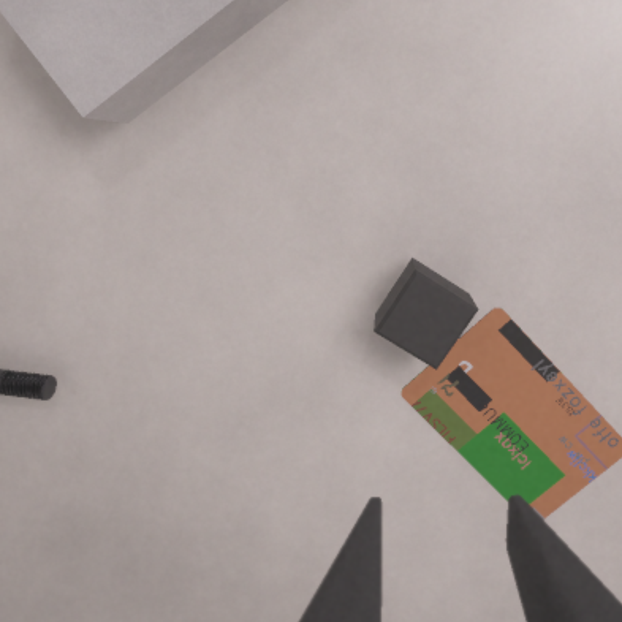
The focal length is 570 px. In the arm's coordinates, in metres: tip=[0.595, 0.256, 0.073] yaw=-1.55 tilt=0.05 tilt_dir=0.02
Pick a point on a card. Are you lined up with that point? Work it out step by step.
Card: at (515, 415)
Going straight down, the gripper lands at: (419, 356)
Gap right in the picture ≈ 0.040 m
Gap up in the picture ≈ -0.036 m
Picture right, in the arm's axes = (cos(yaw), sin(yaw)) = (cos(-1.55), sin(-1.55)) = (0.021, -1.000)
Picture up, in the arm's axes = (-sin(yaw), cos(yaw)) = (1.000, 0.021)
Move = gap right × picture right + gap up × picture up = 0.040 × (0.021, -1.000) + (-0.036) × (1.000, 0.021) = (-0.035, -0.041) m
Goal = tip + move = (0.595, 0.256) + (-0.035, -0.041) = (0.560, 0.215) m
Length of the move = √((-0.035)² + (-0.041)²) = 0.054 m
Lined up (within 0.02 m)? 0.054 ≥ 0.02, so no
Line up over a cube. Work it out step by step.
Cube: at (424, 314)
Going straight down, the gripper lands at: (419, 356)
Gap right in the picture ≈ 0.002 m
Gap up in the picture ≈ 0.015 m
Picture right, in the arm's axes = (cos(yaw), sin(yaw)) = (cos(-1.55), sin(-1.55)) = (0.021, -1.000)
Picture up, in the arm's axes = (-sin(yaw), cos(yaw)) = (1.000, 0.021)
Move = gap right × picture right + gap up × picture up = 0.002 × (0.021, -1.000) + 0.015 × (1.000, 0.021) = (0.015, -0.002) m
Goal = tip + move = (0.595, 0.256) + (0.015, -0.002) = (0.610, 0.254) m
Length of the move = √(0.015² + (-0.002)²) = 0.015 m
Already lined up (within 0.02 m)? 0.015 < 0.02, so yes
